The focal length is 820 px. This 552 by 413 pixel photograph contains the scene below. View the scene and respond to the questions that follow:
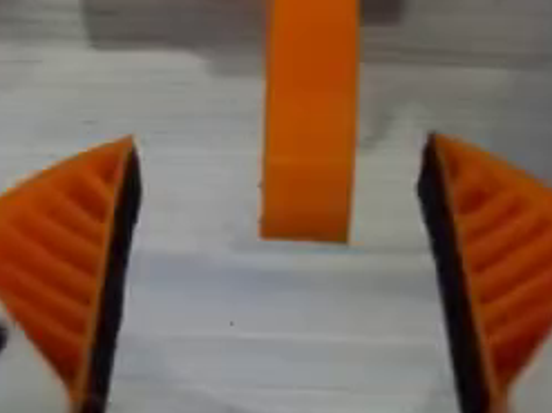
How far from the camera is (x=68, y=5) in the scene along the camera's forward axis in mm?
237

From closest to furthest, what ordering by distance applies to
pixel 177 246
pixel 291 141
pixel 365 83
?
pixel 291 141 < pixel 365 83 < pixel 177 246

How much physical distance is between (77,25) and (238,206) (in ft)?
0.295

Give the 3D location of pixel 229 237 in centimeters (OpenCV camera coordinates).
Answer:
(-1.8, 1.1, 30.9)

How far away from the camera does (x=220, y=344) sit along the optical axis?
14.02 inches

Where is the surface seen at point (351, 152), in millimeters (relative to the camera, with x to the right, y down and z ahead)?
(16, -12, 176)

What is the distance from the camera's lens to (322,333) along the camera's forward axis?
0.350m

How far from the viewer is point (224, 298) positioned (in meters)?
0.334

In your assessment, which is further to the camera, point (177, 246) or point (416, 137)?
point (177, 246)

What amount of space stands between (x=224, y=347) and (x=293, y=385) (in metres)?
0.042

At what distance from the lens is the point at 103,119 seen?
0.879 feet

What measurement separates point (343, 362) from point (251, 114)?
0.144 metres

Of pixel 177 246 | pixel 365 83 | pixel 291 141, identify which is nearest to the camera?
pixel 291 141

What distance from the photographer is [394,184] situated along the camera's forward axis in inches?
11.36

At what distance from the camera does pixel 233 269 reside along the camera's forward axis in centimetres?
32.1

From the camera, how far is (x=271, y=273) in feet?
1.061

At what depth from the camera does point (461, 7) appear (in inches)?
9.37

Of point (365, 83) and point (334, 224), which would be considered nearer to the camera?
point (334, 224)

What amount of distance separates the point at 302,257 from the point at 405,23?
0.360ft

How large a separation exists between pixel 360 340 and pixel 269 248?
70 millimetres

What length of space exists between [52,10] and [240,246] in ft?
0.382

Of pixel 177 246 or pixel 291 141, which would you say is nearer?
pixel 291 141

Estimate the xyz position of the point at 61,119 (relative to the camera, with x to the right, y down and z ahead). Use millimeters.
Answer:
(-71, -29, 268)
